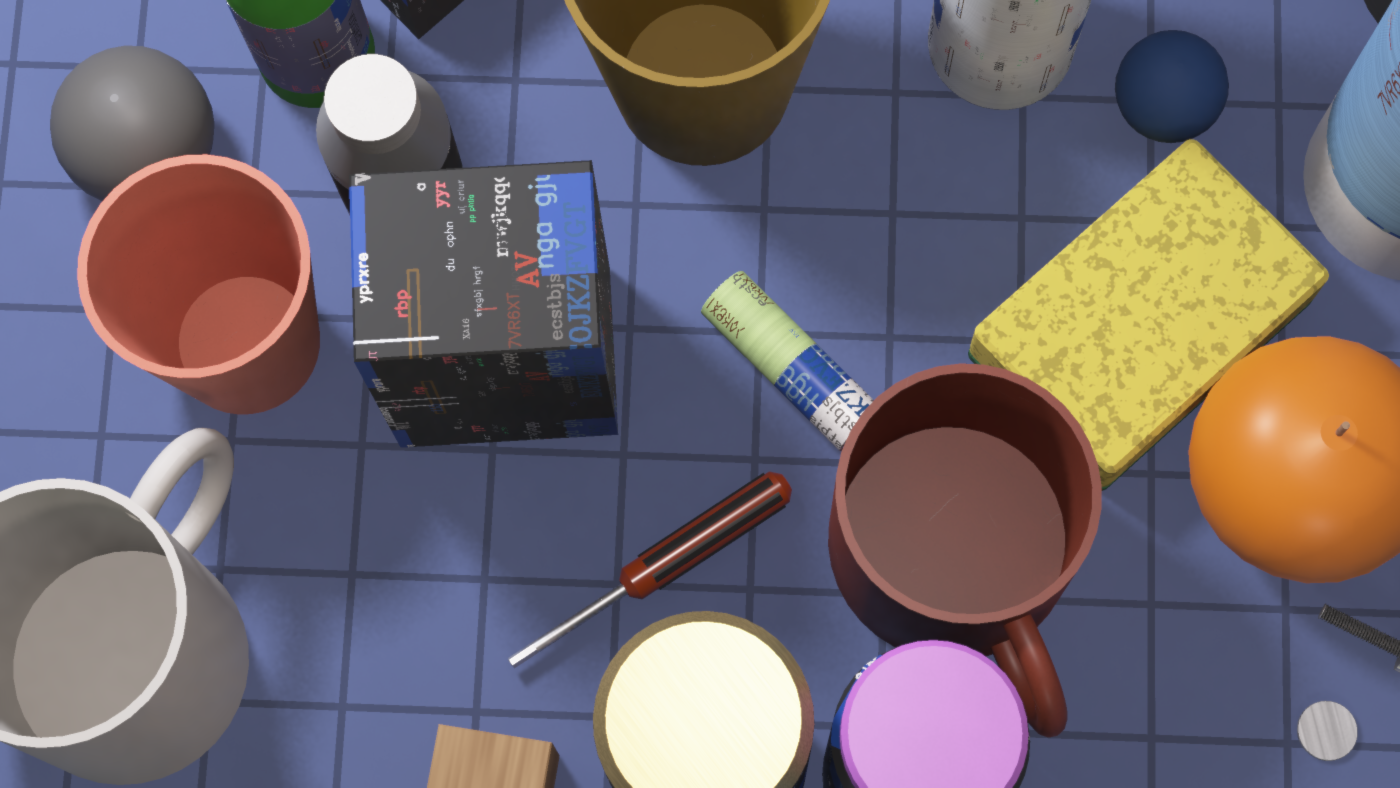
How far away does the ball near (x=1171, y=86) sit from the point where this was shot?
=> 0.926 meters
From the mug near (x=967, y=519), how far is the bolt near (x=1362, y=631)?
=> 0.139 meters
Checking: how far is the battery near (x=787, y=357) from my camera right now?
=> 0.923 meters
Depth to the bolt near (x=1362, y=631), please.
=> 0.908 meters
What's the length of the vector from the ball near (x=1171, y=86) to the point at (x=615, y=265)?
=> 0.205 meters
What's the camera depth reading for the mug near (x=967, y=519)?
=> 0.925 meters
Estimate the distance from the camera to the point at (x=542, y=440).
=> 0.938 meters
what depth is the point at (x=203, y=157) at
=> 0.867 meters
